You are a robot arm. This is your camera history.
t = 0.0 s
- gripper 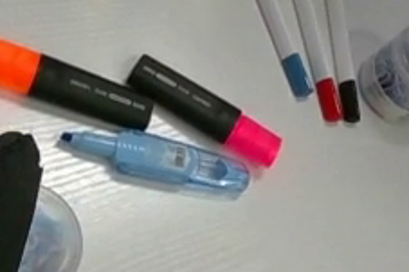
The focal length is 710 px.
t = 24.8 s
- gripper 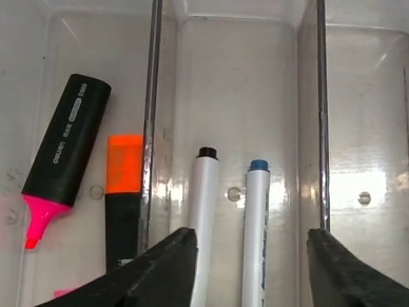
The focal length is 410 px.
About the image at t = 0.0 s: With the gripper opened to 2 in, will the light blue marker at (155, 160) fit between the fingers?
Yes
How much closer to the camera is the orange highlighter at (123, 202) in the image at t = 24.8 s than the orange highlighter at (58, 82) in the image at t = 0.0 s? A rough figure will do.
7 in
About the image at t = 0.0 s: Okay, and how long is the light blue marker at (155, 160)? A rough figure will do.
5 in
